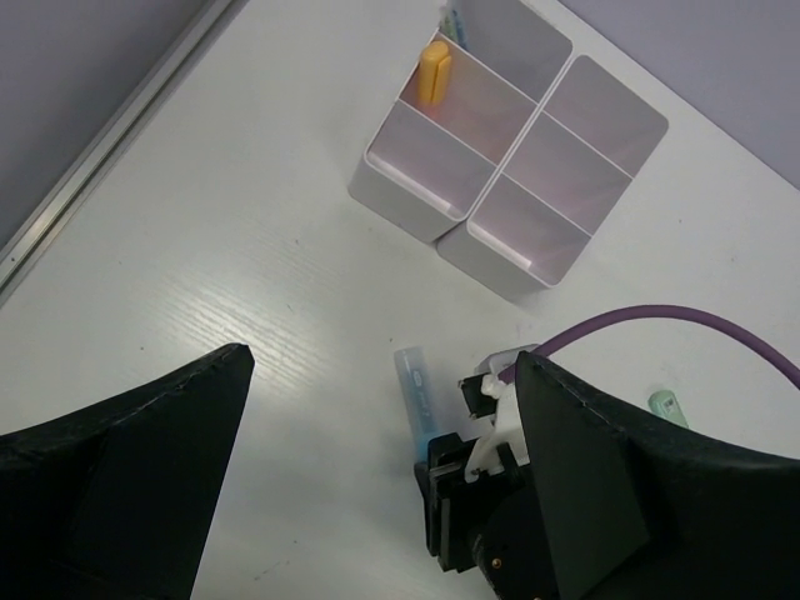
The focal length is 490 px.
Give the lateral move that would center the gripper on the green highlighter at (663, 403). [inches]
10.5 to the right
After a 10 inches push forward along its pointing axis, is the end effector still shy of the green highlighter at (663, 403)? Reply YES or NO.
NO
